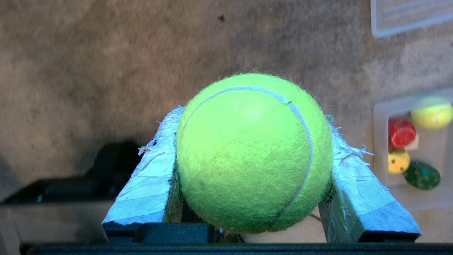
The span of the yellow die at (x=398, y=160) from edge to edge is 5.0 centimetres.
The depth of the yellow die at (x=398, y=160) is 51.7 centimetres.
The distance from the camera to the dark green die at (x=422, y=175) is 53.2 centimetres.
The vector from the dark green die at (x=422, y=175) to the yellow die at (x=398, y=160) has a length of 7.9 centimetres.
